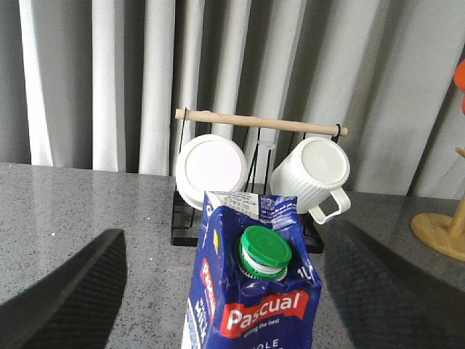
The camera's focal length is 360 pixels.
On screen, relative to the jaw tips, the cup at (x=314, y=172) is higher.
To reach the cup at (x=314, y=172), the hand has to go right.
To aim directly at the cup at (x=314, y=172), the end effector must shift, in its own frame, down.
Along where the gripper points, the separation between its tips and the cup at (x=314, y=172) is 12.6 in.
